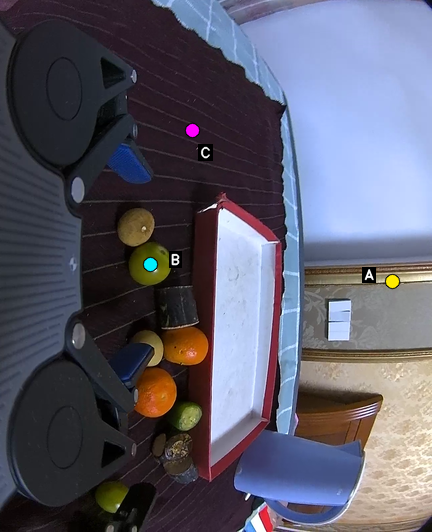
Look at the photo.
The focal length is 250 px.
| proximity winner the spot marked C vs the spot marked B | the spot marked B |
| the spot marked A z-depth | 71 cm |
